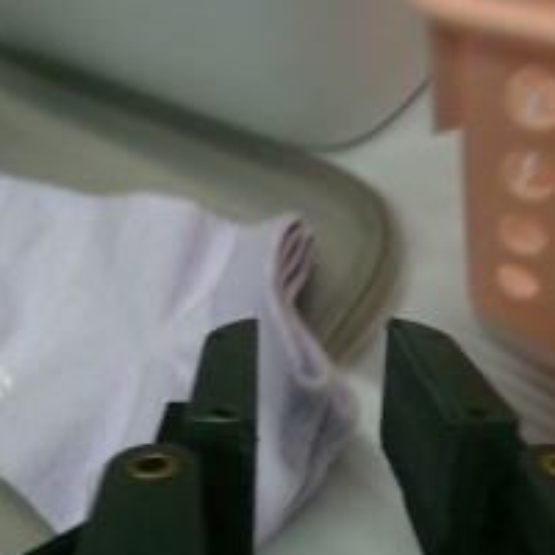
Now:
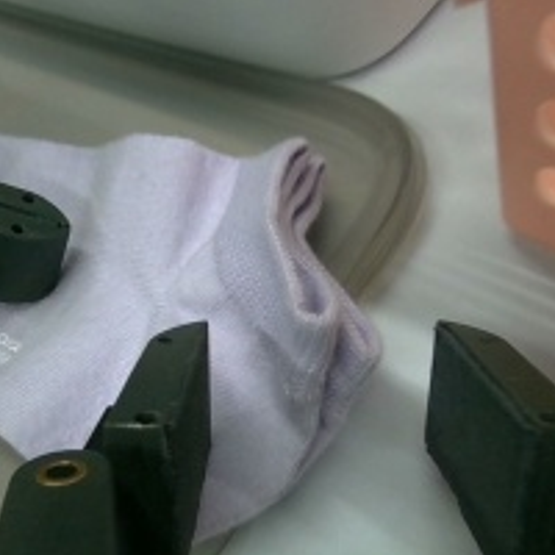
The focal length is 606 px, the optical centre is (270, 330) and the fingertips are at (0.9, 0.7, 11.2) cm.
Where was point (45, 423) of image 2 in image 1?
[45, 464]
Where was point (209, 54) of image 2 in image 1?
[208, 117]
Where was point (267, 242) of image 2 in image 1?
[266, 308]
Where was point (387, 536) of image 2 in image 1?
out of view
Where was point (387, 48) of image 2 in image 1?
[373, 125]
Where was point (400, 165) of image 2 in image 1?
[381, 239]
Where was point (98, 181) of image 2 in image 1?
[101, 231]
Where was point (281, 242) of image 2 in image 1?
[279, 309]
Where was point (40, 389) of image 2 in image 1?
[37, 431]
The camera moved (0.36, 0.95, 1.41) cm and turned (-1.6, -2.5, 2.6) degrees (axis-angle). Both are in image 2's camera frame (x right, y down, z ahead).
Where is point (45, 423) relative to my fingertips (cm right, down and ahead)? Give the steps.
Same point in image 1: (45, 464)
Lens distortion: small
With the camera's turn undone = (45, 464) rotated by (1.6, 2.5, -2.6) degrees = (82, 454)
Disparity in x = 82 - 45 = 37 px
Pixels from centre = 82 - 270 = -188 px
Depth = (focal length × move right - pixels from centre × move ahead) / disparity = (606 × 0.36 - (-188) × 1.41) / 37 = (218.16 - (-265.08)) / 37 = 483.24 / 37 = 13.1 cm
Right of the camera = (x - centre x) × depth / focal length = (45 - 270) × 13.1 / 606 = -4.9 cm
Down from the camera = (y - centre y) × depth / focal length = (423 - 330) × 13.1 / 606 = 2.0 cm
From the fingertips = (right, down, depth) - fingertips = (-4.9, 2.0, 13.1) - (0.9, 0.7, 11.2) = (-5.8, 1.3, 1.9) cm
Between the fingers? no
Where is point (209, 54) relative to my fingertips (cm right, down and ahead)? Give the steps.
Same point in image 1: (208, 117)
Lens distortion: small
With the camera's turn undone = (208, 117) rotated by (1.6, 2.5, -2.6) degrees = (224, 101)
Disparity in y = 101 - 54 = 47 px
Pixels from centre = 101 - 330 = -229 px
Depth = (focal length × move down - pixels from centre × move ahead) / disparity = (606 × 0.95 - (-229) × 1.41) / 47 = (575.7 - (-322.89)) / 47 = 898.59 / 47 = 19.1 cm
Right of the camera = (x - centre x) × depth / focal length = (209 - 270) × 19.1 / 606 = -1.9 cm
Down from the camera = (y - centre y) × depth / focal length = (54 - 330) × 19.1 / 606 = -8.7 cm
From the fingertips = (right, down, depth) - fingertips = (-1.9, -8.7, 19.1) - (0.9, 0.7, 11.2) = (-2.8, -9.4, 7.9) cm
Between the fingers? no
